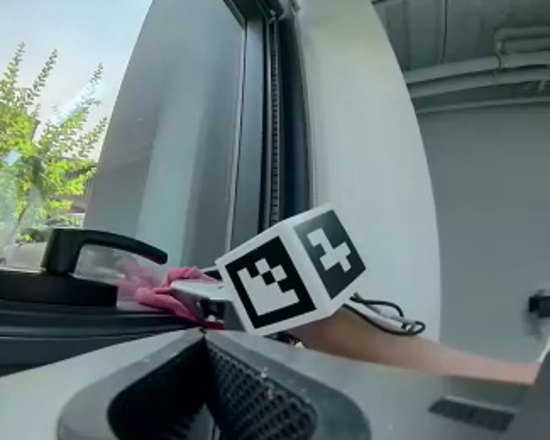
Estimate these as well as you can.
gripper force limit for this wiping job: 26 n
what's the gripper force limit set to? 26 n
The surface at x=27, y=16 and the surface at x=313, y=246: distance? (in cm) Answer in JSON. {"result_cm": 44}
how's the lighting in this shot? it's lit by daylight from outside, with the room side a bit dimmer.
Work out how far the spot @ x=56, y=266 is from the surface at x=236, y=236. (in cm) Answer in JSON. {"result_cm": 34}
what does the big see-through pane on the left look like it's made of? glass
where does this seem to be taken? indoors, next to a window
